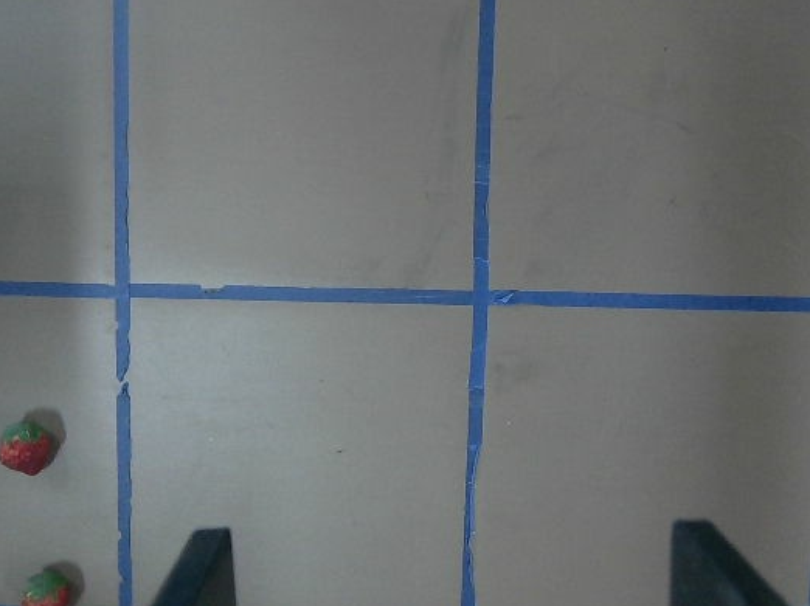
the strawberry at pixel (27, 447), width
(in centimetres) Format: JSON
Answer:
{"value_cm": 3.5}
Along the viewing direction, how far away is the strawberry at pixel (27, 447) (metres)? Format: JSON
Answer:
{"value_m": 0.476}
